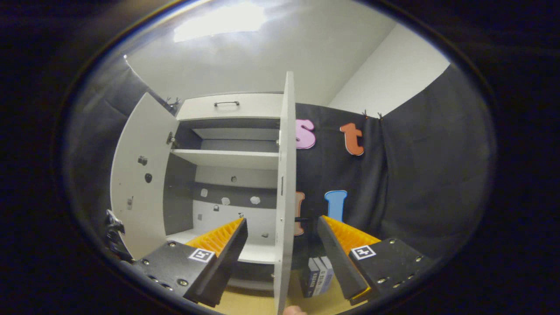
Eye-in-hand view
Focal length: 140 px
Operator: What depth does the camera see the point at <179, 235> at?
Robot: 456 millimetres
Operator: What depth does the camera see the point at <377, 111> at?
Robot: 1147 millimetres
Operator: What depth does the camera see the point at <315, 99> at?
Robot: 2320 millimetres
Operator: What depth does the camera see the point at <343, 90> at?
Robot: 1915 millimetres
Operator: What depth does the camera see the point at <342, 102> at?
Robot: 1914 millimetres
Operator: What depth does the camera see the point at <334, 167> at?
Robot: 916 millimetres
